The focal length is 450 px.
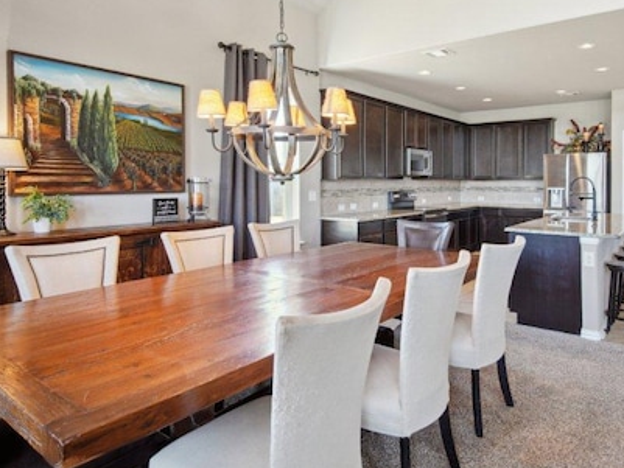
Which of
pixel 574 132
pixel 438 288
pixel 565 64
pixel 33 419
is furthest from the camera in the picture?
pixel 574 132

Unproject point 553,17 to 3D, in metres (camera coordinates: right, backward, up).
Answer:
(1.93, -3.25, 1.73)

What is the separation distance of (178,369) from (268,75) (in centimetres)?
378

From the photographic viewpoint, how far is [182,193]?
154 inches

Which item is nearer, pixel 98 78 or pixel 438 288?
pixel 438 288

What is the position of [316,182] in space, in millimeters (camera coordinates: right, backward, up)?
(74, -5054, 596)

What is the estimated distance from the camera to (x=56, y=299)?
6.60 feet

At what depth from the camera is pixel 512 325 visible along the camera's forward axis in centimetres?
377

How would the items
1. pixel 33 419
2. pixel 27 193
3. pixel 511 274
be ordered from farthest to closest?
pixel 27 193 → pixel 511 274 → pixel 33 419

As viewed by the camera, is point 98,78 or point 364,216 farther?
point 364,216

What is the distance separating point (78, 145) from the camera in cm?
329

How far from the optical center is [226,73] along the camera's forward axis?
4064mm

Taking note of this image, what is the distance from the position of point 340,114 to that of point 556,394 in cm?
207

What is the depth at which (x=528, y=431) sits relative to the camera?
221 centimetres

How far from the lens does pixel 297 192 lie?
4.90 m

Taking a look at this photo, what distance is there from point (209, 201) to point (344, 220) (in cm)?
152

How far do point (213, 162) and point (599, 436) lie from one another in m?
3.44

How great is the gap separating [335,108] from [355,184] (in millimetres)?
3293

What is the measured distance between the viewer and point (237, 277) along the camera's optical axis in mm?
2337

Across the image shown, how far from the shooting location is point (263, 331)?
4.96 feet

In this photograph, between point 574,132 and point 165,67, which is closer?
point 165,67

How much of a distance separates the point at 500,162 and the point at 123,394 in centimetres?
738

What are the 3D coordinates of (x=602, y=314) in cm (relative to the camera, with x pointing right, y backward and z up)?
(239, -347, -66)
